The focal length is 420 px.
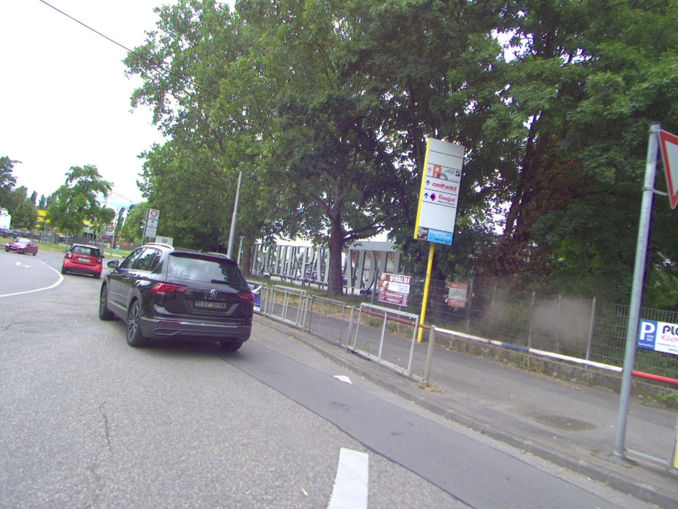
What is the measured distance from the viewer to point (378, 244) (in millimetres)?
73732

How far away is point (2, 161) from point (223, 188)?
2812 centimetres

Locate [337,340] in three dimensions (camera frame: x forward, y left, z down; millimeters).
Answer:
(10089, 54, 2012)

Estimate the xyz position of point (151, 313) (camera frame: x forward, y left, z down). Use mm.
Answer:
(5820, 2657, 800)

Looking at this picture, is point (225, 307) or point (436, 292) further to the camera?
point (436, 292)

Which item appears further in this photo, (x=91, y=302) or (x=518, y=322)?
(x=91, y=302)

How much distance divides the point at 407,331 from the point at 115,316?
7.34m

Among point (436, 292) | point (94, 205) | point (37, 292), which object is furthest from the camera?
point (94, 205)

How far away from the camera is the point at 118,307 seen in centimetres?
719

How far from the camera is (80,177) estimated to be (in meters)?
62.4

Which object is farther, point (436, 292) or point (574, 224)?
point (436, 292)

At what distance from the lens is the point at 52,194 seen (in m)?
60.3

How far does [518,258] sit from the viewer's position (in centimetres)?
1162

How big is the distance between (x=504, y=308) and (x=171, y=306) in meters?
7.49

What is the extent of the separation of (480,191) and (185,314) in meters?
11.6

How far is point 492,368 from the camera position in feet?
28.5

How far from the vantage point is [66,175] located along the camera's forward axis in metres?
61.8

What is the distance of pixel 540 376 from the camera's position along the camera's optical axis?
864cm

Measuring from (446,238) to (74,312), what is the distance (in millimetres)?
8822

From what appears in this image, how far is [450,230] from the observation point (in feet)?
35.8

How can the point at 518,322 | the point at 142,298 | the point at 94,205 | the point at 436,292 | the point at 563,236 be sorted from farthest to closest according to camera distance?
the point at 94,205 → the point at 436,292 → the point at 563,236 → the point at 518,322 → the point at 142,298

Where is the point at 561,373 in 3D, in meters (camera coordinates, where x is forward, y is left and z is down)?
(8.61, -4.54, 2.33)

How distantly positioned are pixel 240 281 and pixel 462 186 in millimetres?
7861
